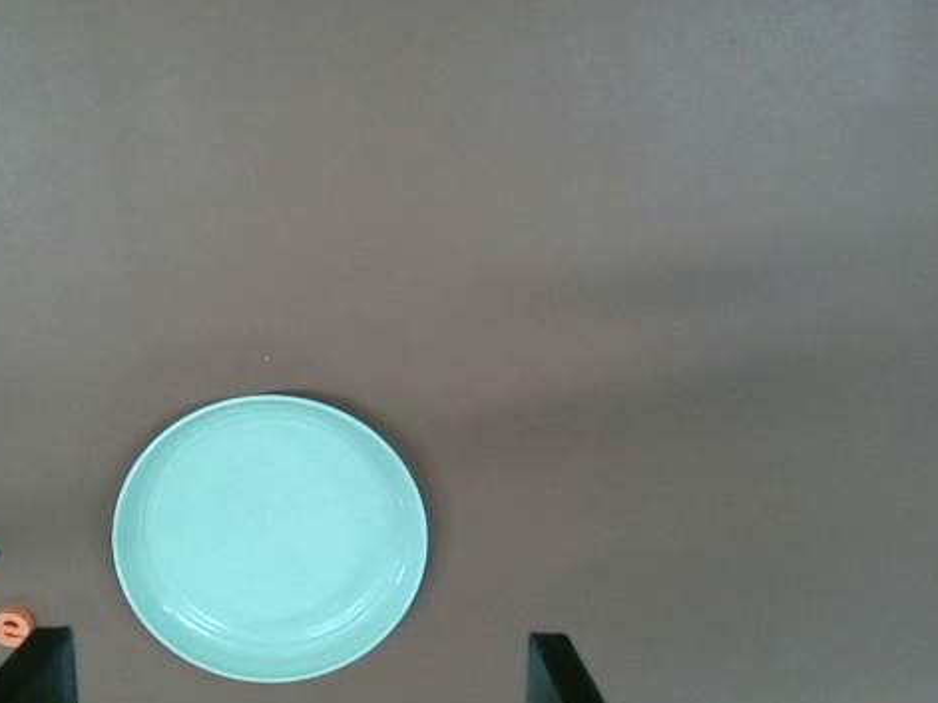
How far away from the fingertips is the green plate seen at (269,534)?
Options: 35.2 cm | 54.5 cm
35.2 cm

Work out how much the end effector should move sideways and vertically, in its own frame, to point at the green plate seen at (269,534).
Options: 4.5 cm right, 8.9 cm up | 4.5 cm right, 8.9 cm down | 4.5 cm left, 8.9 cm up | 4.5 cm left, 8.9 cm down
4.5 cm left, 8.9 cm down

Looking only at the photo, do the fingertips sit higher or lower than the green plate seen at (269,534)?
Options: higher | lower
lower

